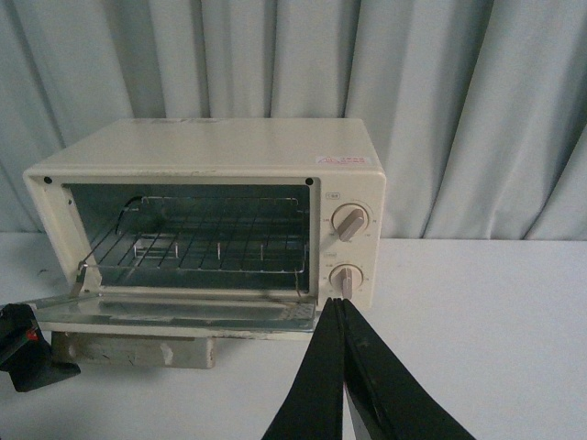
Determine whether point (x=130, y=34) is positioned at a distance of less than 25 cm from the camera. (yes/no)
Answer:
no
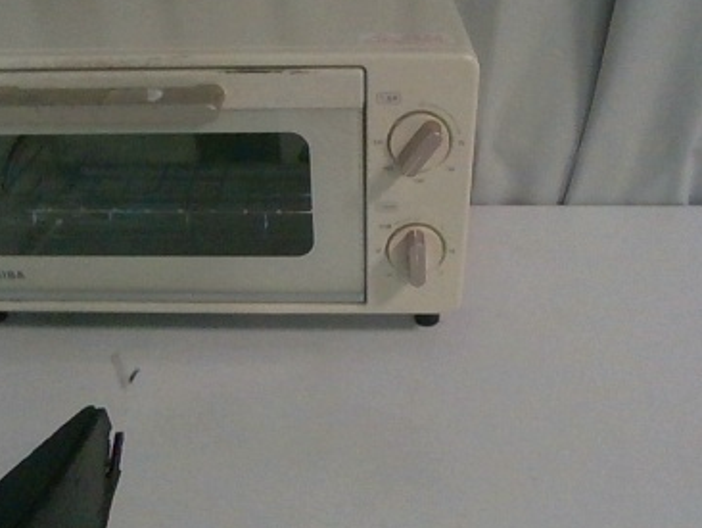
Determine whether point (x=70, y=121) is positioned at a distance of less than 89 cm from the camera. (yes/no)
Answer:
yes
